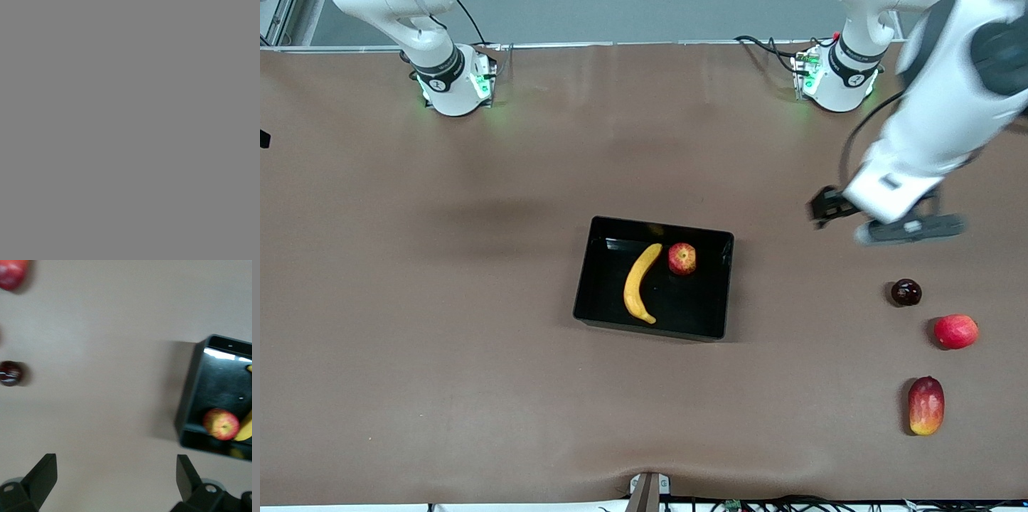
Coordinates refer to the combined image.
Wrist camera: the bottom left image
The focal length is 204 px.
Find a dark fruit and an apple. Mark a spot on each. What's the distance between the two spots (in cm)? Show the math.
Dark fruit: pixel (9, 372), depth ≈ 46.0 cm
Apple: pixel (220, 423), depth ≈ 45.5 cm
Offset across the image ≈ 49.0 cm
Depth offset = 46.0 - 45.5 = 0.5 cm
Distance = √(offset across the image² + depth offset²) = √(49.0² + 0.5²) = 49.0 cm
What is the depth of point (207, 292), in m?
0.476
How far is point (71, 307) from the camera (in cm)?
48.3
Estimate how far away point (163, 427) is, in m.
0.529
